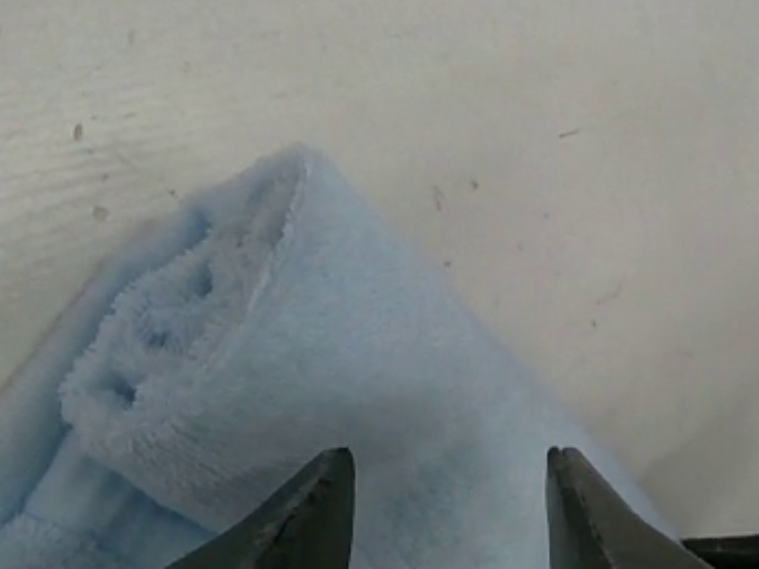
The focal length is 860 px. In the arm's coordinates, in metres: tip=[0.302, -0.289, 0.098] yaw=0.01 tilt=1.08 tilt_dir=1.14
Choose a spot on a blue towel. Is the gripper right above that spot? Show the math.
Blue towel: pixel (193, 367)
Going straight down, the gripper lands at: (306, 442)
Offset right in the image ≈ -0.024 m
Offset up in the image ≈ 0.016 m
Image right, in the arm's axes = (cos(yaw), sin(yaw)) = (cos(0.01), sin(0.01)) = (1.000, 0.010)
Image up, in the arm's axes = (-sin(yaw), cos(yaw)) = (-0.010, 1.000)
Move = offset right × image right + offset up × image up = -0.024 × (1.000, 0.010) + 0.016 × (-0.010, 1.000) = (-0.024, 0.016) m
Target = tip + move = (0.302, -0.289) + (-0.024, 0.016) = (0.278, -0.273) m
Length of the move = √((-0.024)² + 0.016²) = 0.029 m
Lined up (within 0.02 m)? 0.029 ≥ 0.02, so no
